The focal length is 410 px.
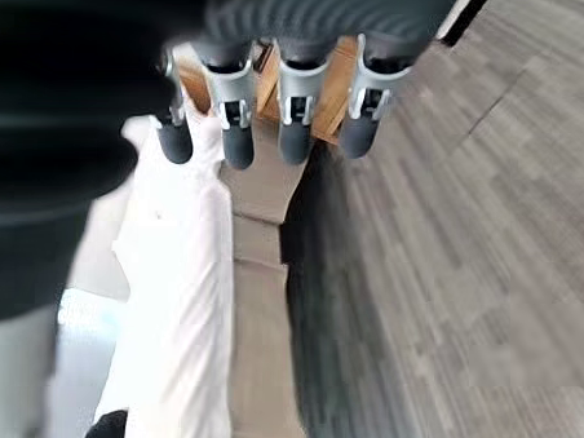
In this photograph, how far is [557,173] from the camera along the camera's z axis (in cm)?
77.0

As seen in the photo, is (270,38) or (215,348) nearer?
(270,38)

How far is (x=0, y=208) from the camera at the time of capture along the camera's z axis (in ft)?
0.205

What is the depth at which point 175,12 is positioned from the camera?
0.063 m

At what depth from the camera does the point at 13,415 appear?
0.130 m

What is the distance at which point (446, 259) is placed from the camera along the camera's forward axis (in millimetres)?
915

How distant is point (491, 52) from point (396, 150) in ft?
1.015

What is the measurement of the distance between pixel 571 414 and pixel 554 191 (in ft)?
1.159

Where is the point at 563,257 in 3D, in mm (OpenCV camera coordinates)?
(433, 62, 716)

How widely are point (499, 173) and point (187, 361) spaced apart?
71.5 centimetres

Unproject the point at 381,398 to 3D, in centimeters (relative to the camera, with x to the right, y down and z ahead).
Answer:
(19.8, 40.3, 94.8)

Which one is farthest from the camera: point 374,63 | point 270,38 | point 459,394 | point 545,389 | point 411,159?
point 411,159

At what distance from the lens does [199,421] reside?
27.81 inches

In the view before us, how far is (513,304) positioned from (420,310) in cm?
20.4

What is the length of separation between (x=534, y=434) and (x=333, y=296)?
604 mm

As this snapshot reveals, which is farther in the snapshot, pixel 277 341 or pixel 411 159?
pixel 411 159

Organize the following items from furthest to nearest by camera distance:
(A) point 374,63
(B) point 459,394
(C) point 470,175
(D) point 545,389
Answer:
(C) point 470,175 → (B) point 459,394 → (D) point 545,389 → (A) point 374,63

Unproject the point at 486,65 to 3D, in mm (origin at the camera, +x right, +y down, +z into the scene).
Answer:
(432, -346, 982)

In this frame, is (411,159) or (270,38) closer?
(270,38)

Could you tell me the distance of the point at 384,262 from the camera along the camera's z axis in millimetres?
1072

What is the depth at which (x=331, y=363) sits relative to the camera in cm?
113.2

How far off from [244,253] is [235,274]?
0.068m

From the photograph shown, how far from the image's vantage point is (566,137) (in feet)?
2.547
